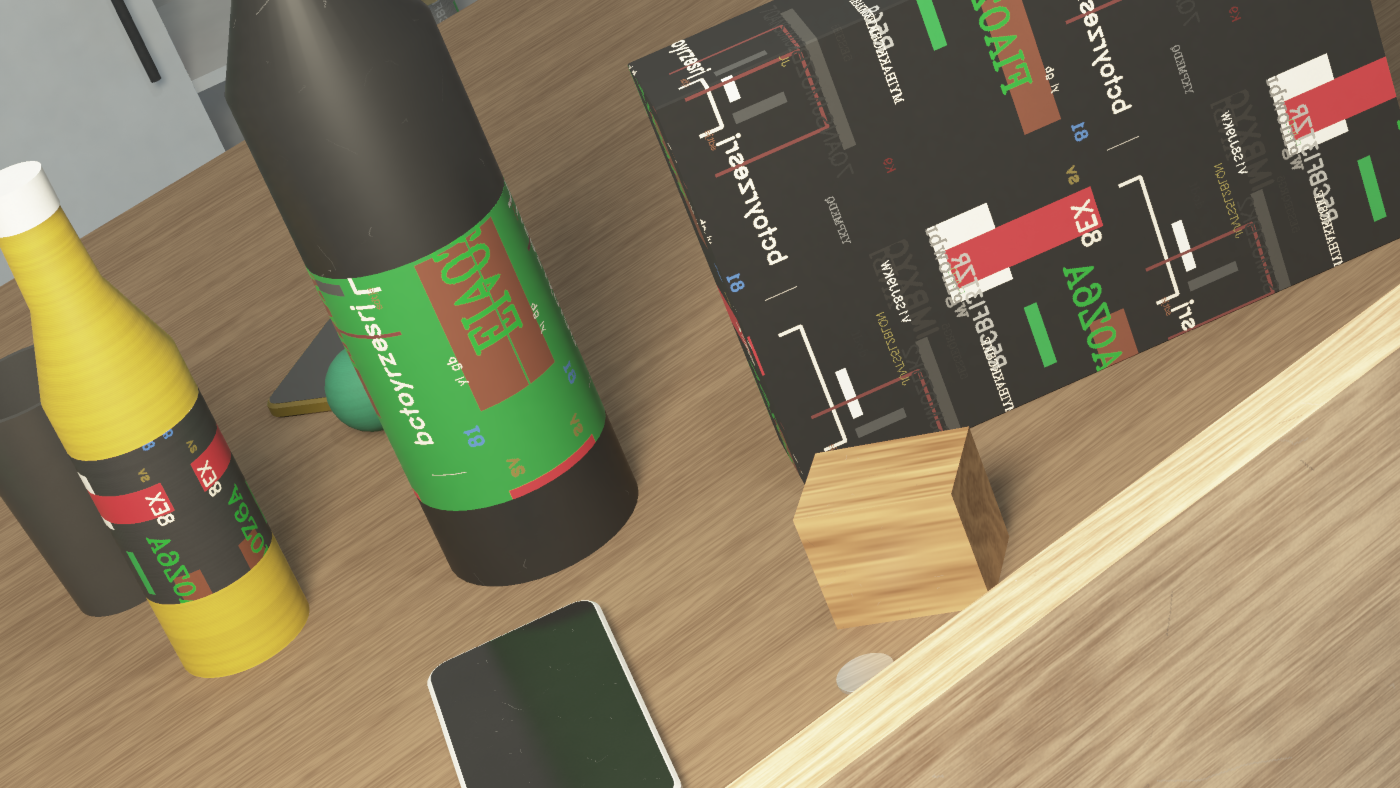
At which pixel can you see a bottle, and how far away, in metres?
(147, 447), 1.210 metres

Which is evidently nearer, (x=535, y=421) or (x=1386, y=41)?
(x=535, y=421)

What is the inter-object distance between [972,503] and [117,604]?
0.438 meters

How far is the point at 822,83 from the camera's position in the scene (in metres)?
1.142

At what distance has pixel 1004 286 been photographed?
1.196 metres

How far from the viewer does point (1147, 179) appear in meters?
1.190

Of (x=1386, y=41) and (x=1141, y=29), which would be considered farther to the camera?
(x=1386, y=41)

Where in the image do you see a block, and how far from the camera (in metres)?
(901, 528), 1.098 metres

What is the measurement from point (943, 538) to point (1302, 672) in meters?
0.383

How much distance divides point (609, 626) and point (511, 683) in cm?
5.0

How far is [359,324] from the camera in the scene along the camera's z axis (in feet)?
3.903

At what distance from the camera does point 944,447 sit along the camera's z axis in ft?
3.652

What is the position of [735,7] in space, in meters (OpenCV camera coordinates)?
(0.020, -0.221, 1.700)

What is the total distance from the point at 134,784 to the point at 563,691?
19.7 cm

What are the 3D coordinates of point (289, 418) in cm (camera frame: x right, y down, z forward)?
(-20.1, 1.2, 145.3)

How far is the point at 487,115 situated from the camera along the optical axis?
1694 mm

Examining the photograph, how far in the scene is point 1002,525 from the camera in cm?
113.8

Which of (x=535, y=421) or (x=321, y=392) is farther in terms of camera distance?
(x=321, y=392)

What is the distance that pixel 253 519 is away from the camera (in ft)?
4.110
